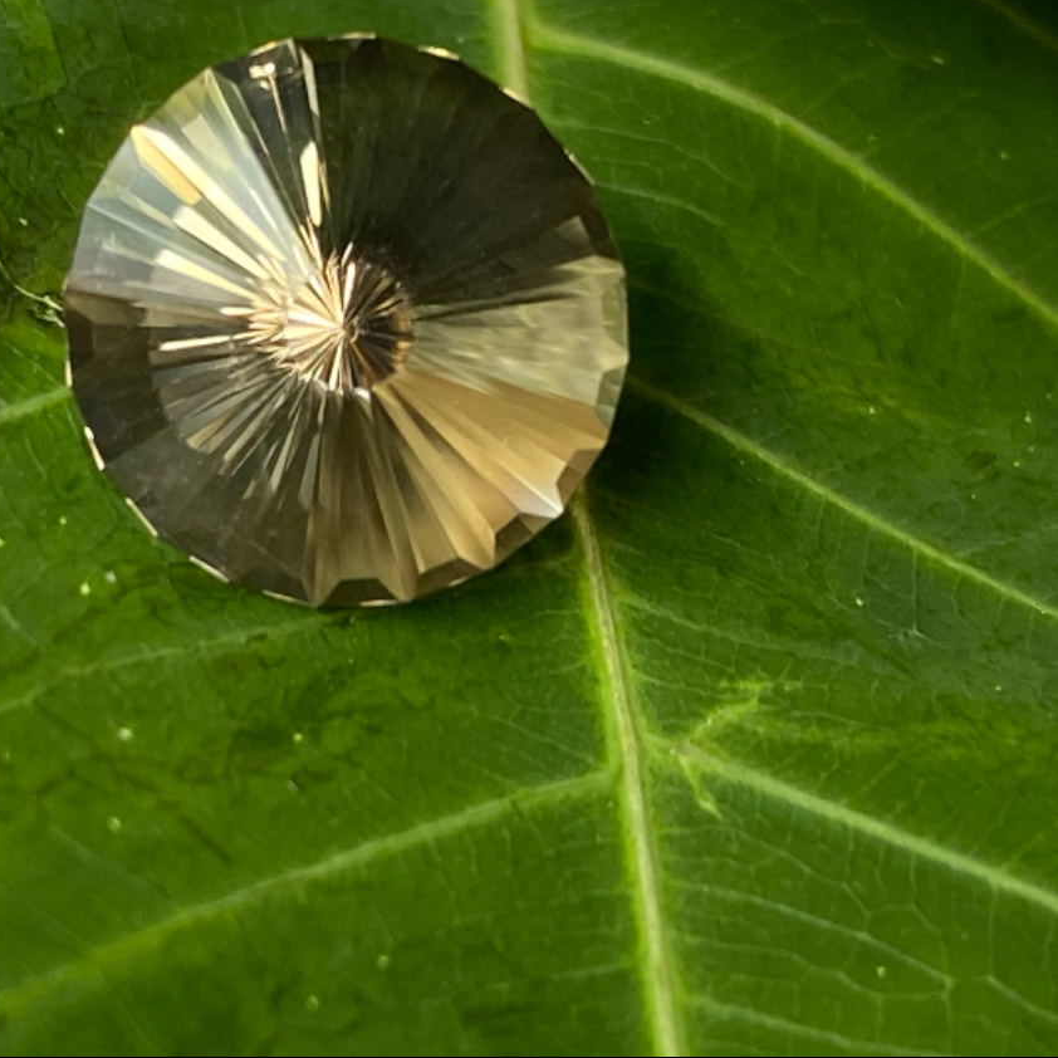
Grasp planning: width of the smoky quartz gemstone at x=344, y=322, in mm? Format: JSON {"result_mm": 15}
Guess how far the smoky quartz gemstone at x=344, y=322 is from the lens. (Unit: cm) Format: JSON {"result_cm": 6.2}
